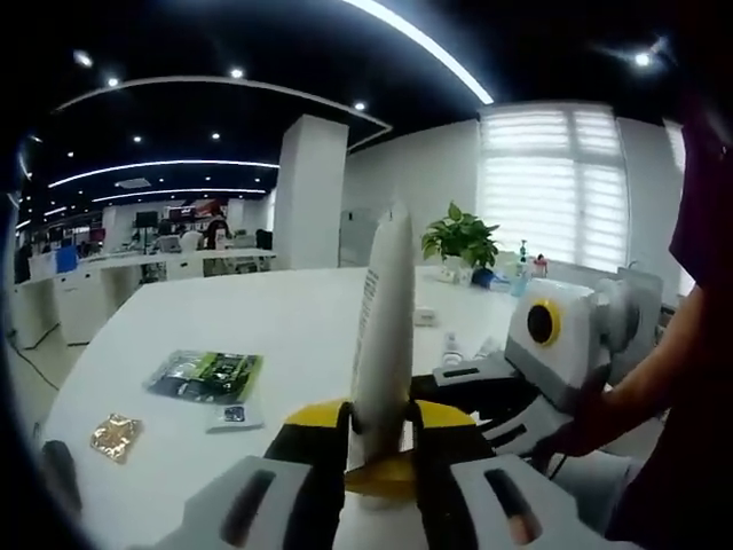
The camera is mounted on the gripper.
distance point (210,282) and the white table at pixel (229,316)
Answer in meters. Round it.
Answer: 0.5m.
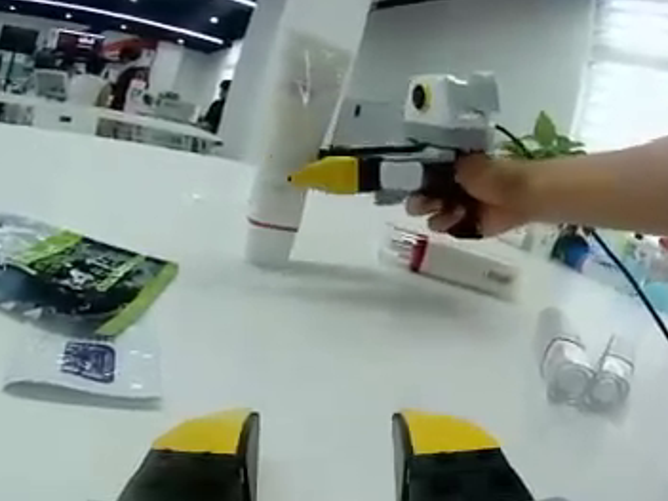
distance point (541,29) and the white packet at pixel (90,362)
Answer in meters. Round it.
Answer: 3.2m.
